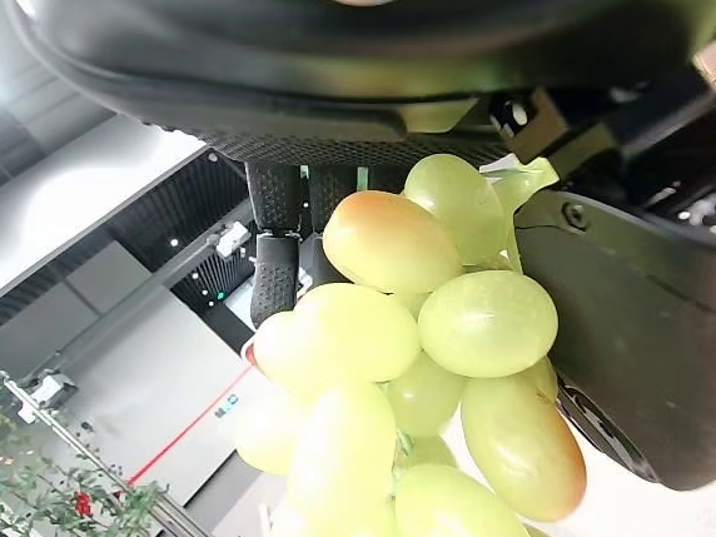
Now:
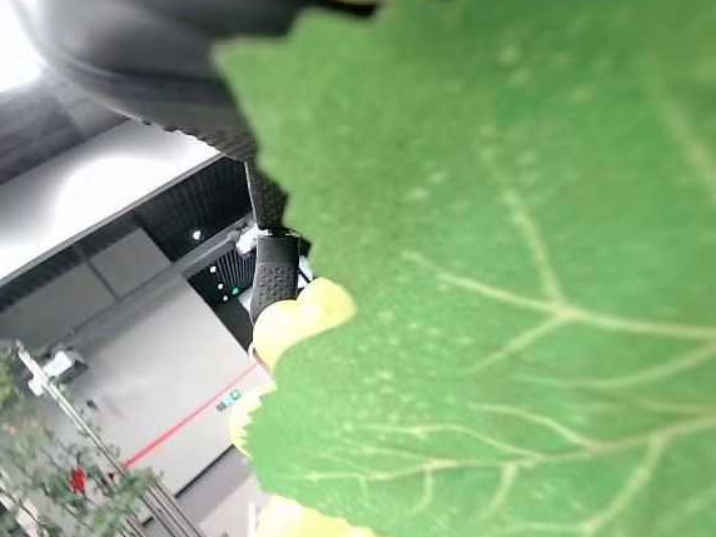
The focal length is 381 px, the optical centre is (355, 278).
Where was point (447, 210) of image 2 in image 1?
moved
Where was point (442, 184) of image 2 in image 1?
moved
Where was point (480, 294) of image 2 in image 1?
moved
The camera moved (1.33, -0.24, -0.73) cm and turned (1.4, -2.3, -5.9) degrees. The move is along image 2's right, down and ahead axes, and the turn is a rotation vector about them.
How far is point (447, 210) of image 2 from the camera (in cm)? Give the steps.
Same point in image 1: it moved, so can't triangulate
Depth: about 6.3 cm
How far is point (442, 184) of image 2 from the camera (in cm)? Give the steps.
Same point in image 1: it moved, so can't triangulate
Depth: about 6.2 cm
